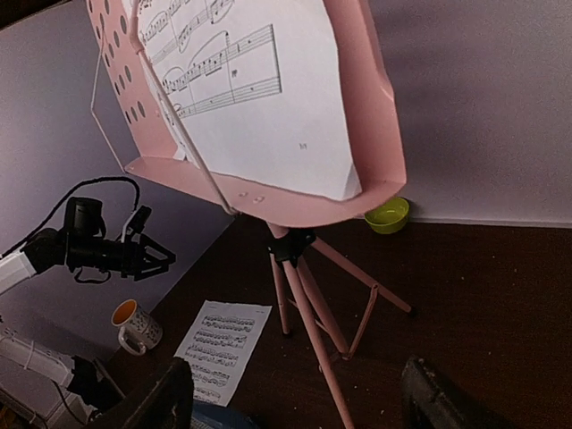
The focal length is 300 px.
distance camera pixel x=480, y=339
409 mm.

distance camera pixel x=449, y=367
398 mm.

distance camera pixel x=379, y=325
523 mm.

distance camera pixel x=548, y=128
418 mm.

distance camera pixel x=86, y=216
450 mm.

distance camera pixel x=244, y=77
119 mm.

